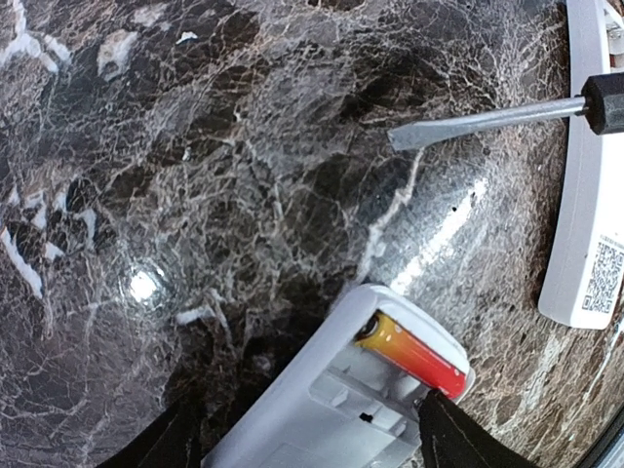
Query: Quick one: the point at (102, 55) nearer the lens than the point at (543, 245)?
Result: yes
Query: Give me the depth of the point at (170, 253).
Result: 3.5 in
Query: Say how far the point at (170, 253) is from the point at (363, 61).
Result: 3.1 in
Query: distance from camera to the point at (202, 290)?
Result: 3.6 in
Query: Please estimate how far the point at (543, 245) lies from the point at (167, 220).
Result: 5.2 in
Query: How far is the point at (102, 55) from the point at (351, 390)?
Result: 4.8 in
